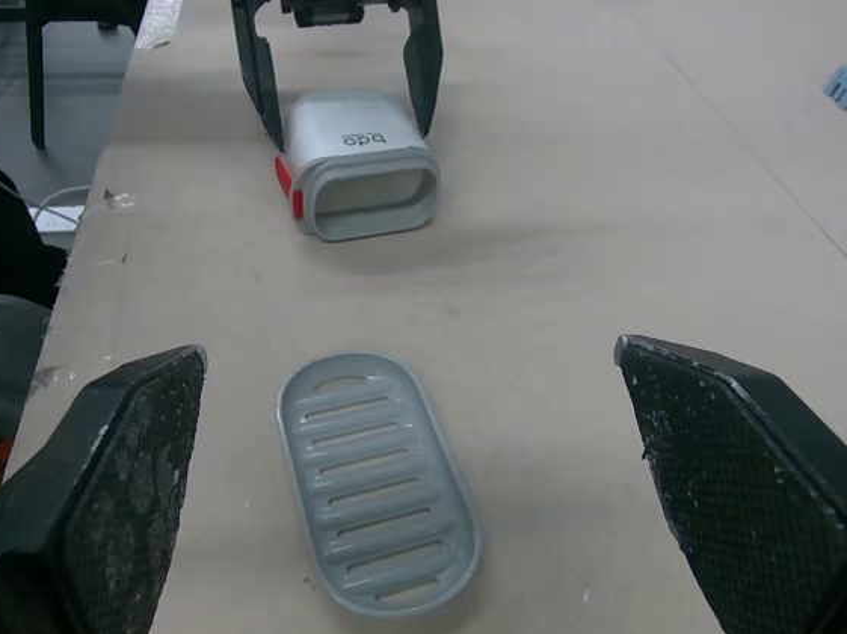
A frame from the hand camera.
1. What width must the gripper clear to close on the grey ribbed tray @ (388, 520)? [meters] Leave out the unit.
0.056
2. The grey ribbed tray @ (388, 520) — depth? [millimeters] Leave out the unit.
202
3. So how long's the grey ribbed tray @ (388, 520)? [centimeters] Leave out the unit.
10.0
